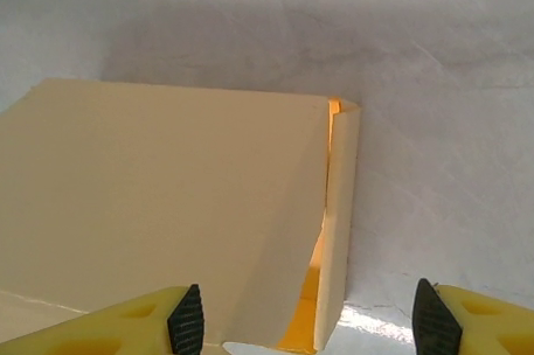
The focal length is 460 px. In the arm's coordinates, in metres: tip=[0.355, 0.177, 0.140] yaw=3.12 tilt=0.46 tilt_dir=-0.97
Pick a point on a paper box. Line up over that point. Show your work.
Paper box: pixel (102, 194)
Going straight down, the gripper lands at: (383, 186)
Gap right in the image: about -0.083 m
Gap up in the image: about 0.011 m
Image right, in the arm's axes = (cos(yaw), sin(yaw)) = (cos(3.12), sin(3.12)) = (-1.000, 0.022)
Image up, in the arm's axes = (-sin(yaw), cos(yaw)) = (-0.022, -1.000)
Move = gap right * image right + gap up * image up = -0.083 * (-1.000, 0.022) + 0.011 * (-0.022, -1.000) = (0.083, -0.013) m
Target = tip + move = (0.355, 0.177) + (0.083, -0.013) = (0.438, 0.164) m
Length of the move = sqrt(0.083^2 + (-0.013)^2) = 0.084 m
Already lined up (within 0.02 m)? 0.084 >= 0.02, so no
